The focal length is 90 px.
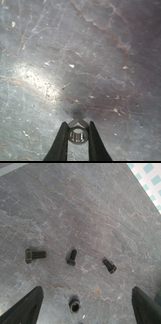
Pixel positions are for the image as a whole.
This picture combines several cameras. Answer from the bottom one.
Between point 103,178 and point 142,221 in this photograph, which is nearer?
point 103,178

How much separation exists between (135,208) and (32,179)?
0.349m

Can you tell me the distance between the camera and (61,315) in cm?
18.4

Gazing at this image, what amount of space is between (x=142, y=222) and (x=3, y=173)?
43.0 centimetres

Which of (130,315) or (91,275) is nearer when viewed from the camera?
(91,275)

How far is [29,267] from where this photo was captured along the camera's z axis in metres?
0.176

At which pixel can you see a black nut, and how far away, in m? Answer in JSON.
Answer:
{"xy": [74, 306], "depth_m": 0.193}

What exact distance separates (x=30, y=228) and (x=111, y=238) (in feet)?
0.682

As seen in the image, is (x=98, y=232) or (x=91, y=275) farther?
(x=98, y=232)

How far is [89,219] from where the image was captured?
24.5cm

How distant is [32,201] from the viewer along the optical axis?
0.197 m

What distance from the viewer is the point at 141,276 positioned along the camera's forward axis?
289mm

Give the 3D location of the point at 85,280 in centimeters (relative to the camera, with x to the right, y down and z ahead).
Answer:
(1.4, 8.0, 21.5)

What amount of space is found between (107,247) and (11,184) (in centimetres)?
25.6

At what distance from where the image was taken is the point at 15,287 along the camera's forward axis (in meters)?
0.165

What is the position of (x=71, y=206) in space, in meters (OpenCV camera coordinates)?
(-0.023, -0.089, 0.230)

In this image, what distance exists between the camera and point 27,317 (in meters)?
0.084

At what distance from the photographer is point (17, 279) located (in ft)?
0.550
